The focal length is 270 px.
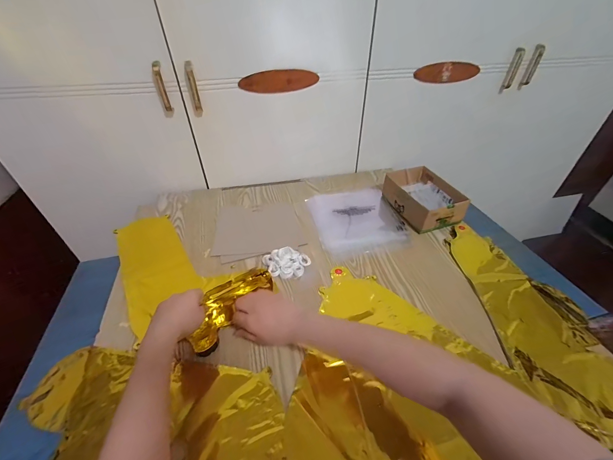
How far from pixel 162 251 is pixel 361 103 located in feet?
2.06

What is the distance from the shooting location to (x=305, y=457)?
0.34 meters

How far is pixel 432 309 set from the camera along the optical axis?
0.50m

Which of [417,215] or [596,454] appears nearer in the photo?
[596,454]

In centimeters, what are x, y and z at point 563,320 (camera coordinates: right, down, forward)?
(46.4, 16.4, 49.0)

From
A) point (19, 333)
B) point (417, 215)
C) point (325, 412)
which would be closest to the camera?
point (325, 412)

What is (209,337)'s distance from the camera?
0.45 metres

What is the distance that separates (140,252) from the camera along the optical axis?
22.92 inches

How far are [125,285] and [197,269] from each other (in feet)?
0.43

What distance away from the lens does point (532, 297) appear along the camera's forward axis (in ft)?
1.56

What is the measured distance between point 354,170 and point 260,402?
694 millimetres

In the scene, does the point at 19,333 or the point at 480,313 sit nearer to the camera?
the point at 480,313

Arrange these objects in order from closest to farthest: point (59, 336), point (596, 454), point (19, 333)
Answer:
point (596, 454) → point (59, 336) → point (19, 333)

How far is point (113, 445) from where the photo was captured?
0.24 meters

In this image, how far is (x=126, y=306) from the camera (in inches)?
19.49

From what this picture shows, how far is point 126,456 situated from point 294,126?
0.76m

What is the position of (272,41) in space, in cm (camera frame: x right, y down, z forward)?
(-8.2, -45.2, 65.6)

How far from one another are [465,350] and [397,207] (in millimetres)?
374

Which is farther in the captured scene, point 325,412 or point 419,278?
point 419,278

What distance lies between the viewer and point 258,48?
0.66 meters

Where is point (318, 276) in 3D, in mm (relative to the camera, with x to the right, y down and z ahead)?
(25, 94, 554)

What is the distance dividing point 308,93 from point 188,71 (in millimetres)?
300

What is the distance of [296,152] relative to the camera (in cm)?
84.4
